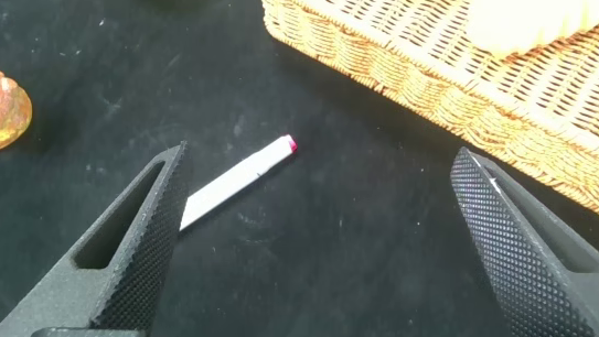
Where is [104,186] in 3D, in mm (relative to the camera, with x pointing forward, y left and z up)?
(305, 168, -16)

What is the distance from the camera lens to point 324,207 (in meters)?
0.276

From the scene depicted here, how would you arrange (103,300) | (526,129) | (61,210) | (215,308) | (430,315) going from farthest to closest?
(61,210), (215,308), (430,315), (526,129), (103,300)

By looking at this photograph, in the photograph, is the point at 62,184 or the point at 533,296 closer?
the point at 533,296

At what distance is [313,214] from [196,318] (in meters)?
0.117

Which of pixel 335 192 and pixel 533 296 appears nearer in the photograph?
pixel 533 296

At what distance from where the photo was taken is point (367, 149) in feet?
0.933

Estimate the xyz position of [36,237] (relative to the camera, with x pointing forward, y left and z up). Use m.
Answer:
(0.299, 0.224, -0.059)

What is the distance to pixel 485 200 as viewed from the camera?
107 mm

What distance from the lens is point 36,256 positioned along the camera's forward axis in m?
0.294

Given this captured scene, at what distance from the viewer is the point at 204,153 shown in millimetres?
302

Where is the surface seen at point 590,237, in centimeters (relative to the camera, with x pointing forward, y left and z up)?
(24.4, -19.9, -4.7)

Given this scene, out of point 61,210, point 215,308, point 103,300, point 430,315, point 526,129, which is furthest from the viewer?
point 61,210

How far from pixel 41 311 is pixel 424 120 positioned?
271 millimetres

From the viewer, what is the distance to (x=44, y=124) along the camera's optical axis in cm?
33.3

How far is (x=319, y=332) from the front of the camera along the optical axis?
250mm

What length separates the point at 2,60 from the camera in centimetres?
36.7

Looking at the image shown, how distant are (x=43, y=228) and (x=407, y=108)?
32.2 centimetres

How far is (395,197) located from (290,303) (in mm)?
110

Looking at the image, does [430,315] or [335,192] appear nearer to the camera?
[430,315]

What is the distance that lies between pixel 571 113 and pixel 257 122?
0.240 m

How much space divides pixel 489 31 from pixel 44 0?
439 mm

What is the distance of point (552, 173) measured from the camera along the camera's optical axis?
0.793 feet
